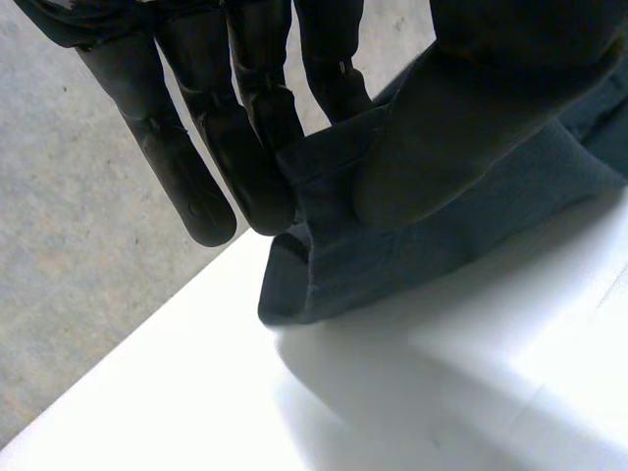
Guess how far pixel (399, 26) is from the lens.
~74.7 centimetres

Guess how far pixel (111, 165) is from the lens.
~55.8 centimetres

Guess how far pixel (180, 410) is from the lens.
~30.4 centimetres

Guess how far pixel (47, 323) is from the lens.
~54.2 centimetres

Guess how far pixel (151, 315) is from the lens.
~60.2 centimetres

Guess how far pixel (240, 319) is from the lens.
~36.9 centimetres

